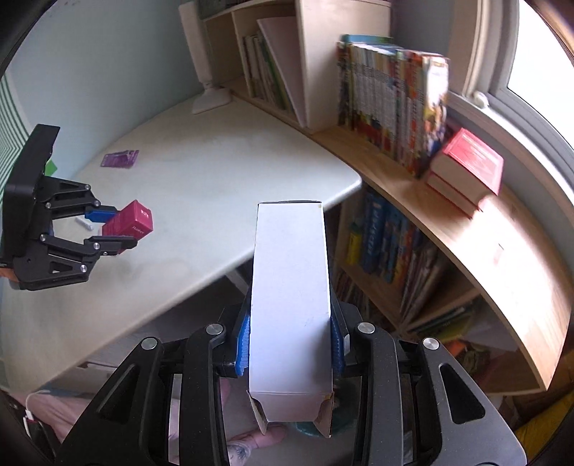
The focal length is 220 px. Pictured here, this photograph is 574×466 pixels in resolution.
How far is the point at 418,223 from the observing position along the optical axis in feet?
0.933

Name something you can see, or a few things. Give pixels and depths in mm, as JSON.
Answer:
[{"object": "magenta carton", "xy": [131, 219], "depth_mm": 172}, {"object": "tall white carton", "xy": [291, 305], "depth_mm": 88}]

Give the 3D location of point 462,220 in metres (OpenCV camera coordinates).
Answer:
(0.276, -0.021, 0.270)

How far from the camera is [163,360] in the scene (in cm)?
6.0

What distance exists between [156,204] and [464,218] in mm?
512

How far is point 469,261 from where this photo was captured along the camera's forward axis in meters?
0.235

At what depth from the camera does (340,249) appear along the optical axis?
60.4 centimetres

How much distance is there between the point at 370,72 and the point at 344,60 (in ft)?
0.207

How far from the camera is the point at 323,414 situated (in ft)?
0.229

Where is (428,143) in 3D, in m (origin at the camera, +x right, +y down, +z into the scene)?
(0.223, -0.146, 0.281)

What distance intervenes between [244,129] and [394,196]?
0.322m

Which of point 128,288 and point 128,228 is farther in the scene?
point 128,288

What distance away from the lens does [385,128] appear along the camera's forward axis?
319 millimetres

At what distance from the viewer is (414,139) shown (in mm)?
279

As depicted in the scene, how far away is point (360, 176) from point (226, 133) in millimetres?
287

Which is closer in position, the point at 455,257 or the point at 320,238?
the point at 320,238

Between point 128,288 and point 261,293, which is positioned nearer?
point 261,293

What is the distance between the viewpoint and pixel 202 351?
62 mm
